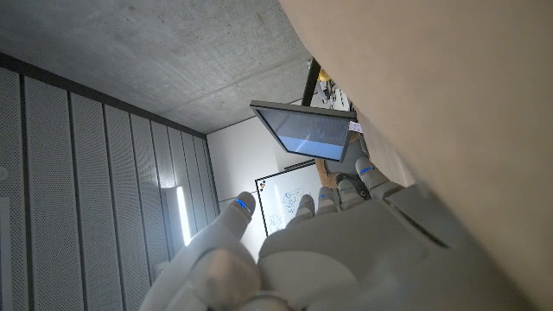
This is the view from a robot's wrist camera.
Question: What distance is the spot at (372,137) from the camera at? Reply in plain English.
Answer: From the viewpoint of this photo, the spot at (372,137) is 16.1in away.

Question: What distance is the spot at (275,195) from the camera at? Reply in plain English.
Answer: From the viewpoint of this photo, the spot at (275,195) is 85.1in away.

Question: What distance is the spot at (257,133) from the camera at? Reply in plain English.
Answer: From the viewpoint of this photo, the spot at (257,133) is 100.0in away.

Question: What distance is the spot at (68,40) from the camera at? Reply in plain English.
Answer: From the viewpoint of this photo, the spot at (68,40) is 39.6in away.

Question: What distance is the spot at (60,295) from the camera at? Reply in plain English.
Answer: From the viewpoint of this photo, the spot at (60,295) is 40.0in away.

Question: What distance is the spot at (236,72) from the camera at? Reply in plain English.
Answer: From the viewpoint of this photo, the spot at (236,72) is 61.1in away.

